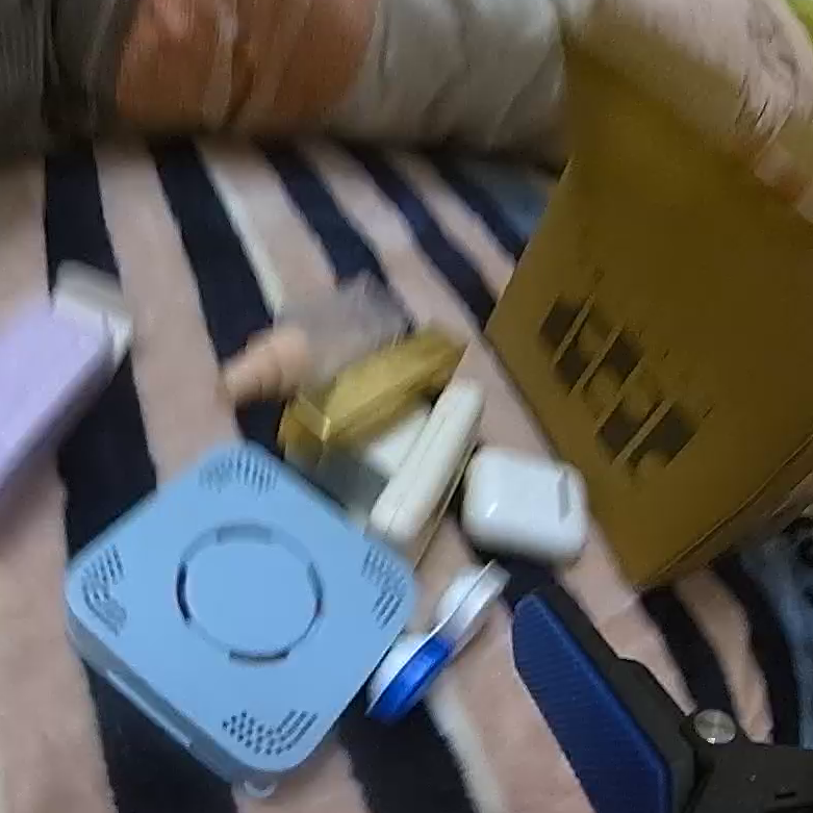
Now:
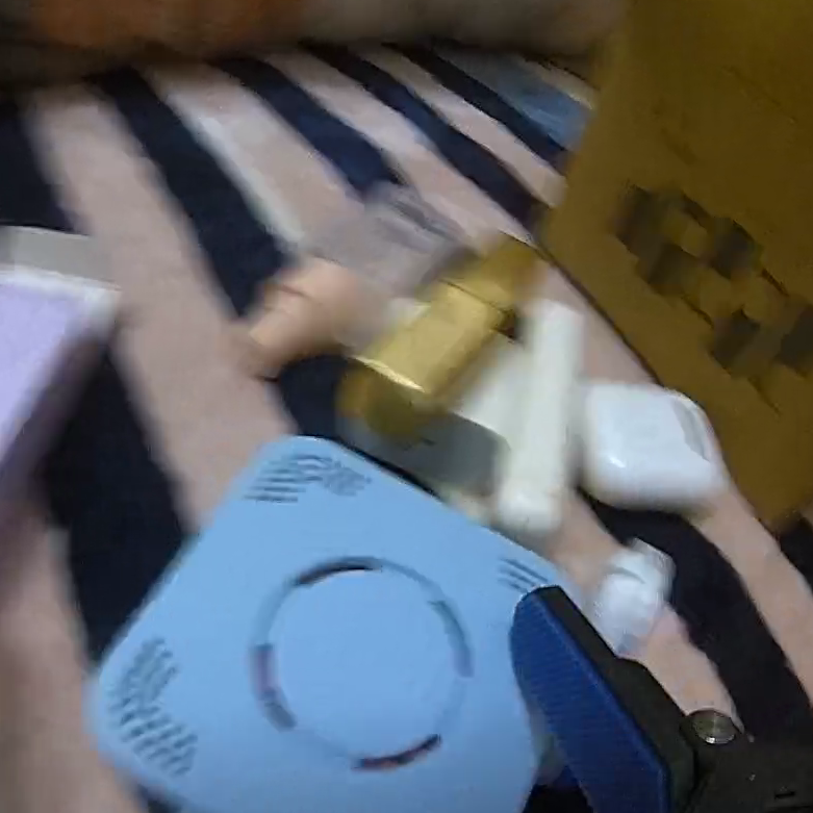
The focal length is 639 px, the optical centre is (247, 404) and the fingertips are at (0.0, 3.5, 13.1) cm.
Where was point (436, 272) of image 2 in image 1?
[379, 347]
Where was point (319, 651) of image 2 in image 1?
[221, 579]
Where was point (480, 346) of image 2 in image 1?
[399, 405]
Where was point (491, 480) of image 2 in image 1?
[376, 499]
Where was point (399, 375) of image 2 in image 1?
[321, 415]
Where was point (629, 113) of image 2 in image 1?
[562, 239]
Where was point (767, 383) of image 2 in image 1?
[637, 470]
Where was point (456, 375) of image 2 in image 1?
[368, 423]
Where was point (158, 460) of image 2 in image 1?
[147, 453]
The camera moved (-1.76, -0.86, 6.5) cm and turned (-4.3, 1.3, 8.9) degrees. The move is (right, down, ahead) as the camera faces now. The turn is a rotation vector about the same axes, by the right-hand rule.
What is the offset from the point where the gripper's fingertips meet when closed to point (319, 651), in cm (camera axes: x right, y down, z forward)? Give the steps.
Match in image 1: (221, 579)
Lens distortion: small
Without the rotation = (221, 579) rotated by (4.3, -1.3, -8.9) degrees = (230, 532)
Shift in y = 532 − 651 = -119 px
Pixels from centre = 532 − 404 = 128 px
Depth = (focal length × move down − pixels from centre × move ahead) / shift = (639 × (-0.86) − 128 × 6.5) / (-119) = (-549.54 − 832) / (-119) = -1381.54 / (-119) = 11.6 cm
Right of the camera ≈ 1.4 cm
Down from the camera ≈ 4.7 cm
From the fingertips = (right, down, depth) − fingertips = (1.4, 4.7, 11.6) − (0.0, 3.5, 13.1) = (1.4, 1.2, -1.5) cm
Is that point where the fingertips would close? yes
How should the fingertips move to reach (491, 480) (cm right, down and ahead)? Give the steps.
Match in image 1: (376, 499)
Lens distortion: small
Without the rotation = (376, 499) rotated by (4.3, -1.3, -8.9) degrees = (369, 431)
Shift in x = 369 − 491 = -122 px
Pixels from centre = 369 − 247 = 122 px
Depth = (focal length × move right − pixels from centre × move ahead) / shift = (639 × (-1.76) − 122 × 6.5) / (-122) = (-1124.64 − 793) / (-122) = -1917.64 / (-122) = 15.7 cm
Right of the camera ≈ 6.4 cm
Down from the camera ≈ 2.0 cm
From the fingertips = (right, down, depth) − fingertips = (6.4, 2.0, 15.7) − (0.0, 3.5, 13.1) = (6.4, -1.5, 2.6) cm
Is that point where the fingertips would close? no
